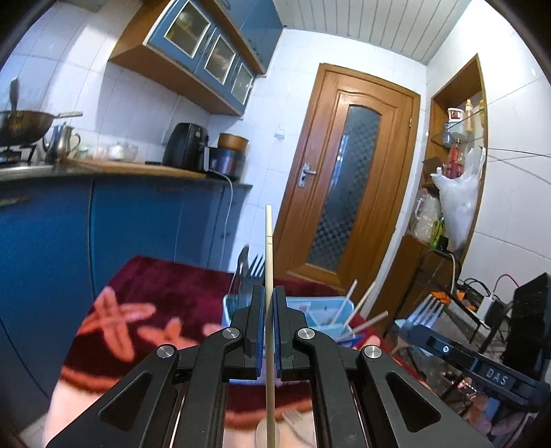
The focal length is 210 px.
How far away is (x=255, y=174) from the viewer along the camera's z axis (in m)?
1.568

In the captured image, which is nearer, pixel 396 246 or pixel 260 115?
pixel 396 246

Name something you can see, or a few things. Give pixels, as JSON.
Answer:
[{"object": "upright chopstick", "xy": [269, 248]}]

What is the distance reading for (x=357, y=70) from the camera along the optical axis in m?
1.207

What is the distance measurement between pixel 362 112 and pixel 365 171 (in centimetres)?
46.3

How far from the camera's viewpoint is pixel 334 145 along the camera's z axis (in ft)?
4.559

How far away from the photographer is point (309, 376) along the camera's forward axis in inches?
2.66

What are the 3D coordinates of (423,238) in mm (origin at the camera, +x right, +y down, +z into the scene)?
(926, 15, 1050)

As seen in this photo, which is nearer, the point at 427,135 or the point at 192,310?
the point at 192,310

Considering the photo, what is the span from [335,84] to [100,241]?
174.9cm

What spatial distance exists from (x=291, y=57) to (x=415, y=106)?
107.9cm

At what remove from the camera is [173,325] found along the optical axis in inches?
11.74

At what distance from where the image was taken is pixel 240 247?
67.05 inches

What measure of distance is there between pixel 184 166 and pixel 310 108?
39.76 inches

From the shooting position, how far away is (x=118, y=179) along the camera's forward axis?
500 millimetres

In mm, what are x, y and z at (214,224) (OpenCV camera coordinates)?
(-340, -66, 1263)

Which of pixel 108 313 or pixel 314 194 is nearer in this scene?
pixel 108 313

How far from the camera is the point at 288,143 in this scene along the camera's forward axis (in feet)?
4.818
